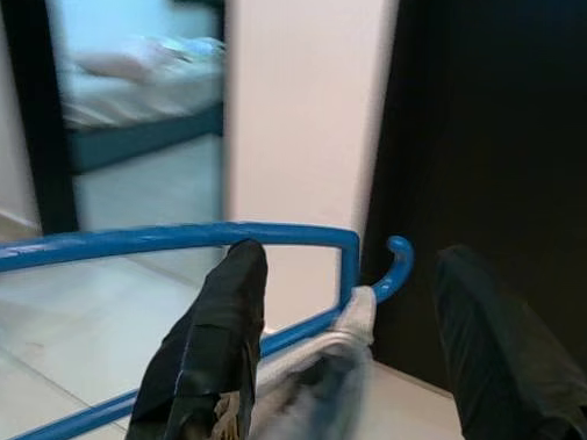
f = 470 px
Query: Give the depth of the point at <555, 346> relative to the camera.
a. 0.147 m
b. 0.069 m
c. 0.032 m
Result: b
Query: Which would the camera see as farther away: the point at <514, 399> or the point at <362, 137>?
a. the point at <514, 399>
b. the point at <362, 137>
Result: b
Query: Estimate the distance between the camera and the point at <238, 308>.
a. 0.156 m
b. 0.019 m
c. 0.078 m
d. 0.039 m
Result: c
Query: How far away from the viewer does the point at <244, 259> sit?
a. 0.038 m
b. 0.024 m
c. 0.060 m
d. 0.093 m
Result: d
Query: How much farther from the camera is the point at <441, 120> than the point at <452, 347>?
a. 0.531 m
b. 0.759 m
Result: b
